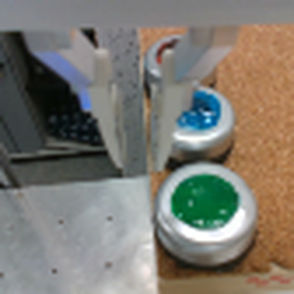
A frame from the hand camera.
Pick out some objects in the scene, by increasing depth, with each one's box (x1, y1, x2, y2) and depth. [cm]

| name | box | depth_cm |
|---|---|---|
| green push button light | [172, 175, 238, 231] | 23.5 |
| perforated metal plate | [0, 178, 158, 294] | 74.2 |
| perforated metal plate | [98, 28, 147, 175] | 109.0 |

